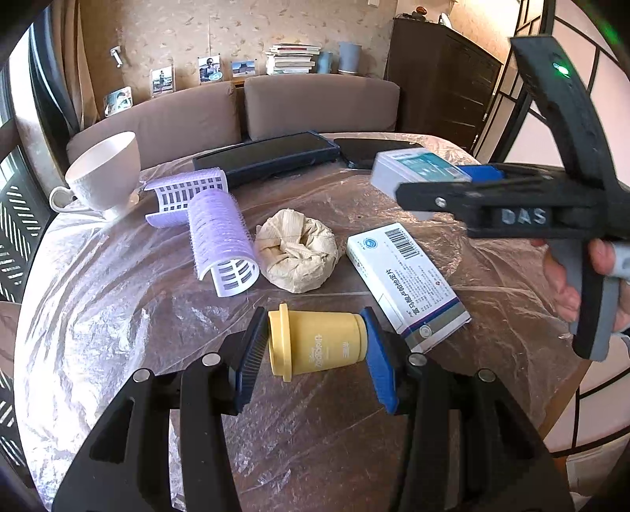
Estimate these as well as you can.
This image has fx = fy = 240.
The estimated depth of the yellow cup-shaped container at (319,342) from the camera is 94 millimeters.
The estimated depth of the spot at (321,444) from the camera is 102 millimeters.
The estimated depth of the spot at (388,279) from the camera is 152 millimeters.
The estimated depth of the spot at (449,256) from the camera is 189 millimeters.
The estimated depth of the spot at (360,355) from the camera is 101 millimeters.
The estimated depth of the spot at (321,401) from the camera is 118 millimeters.
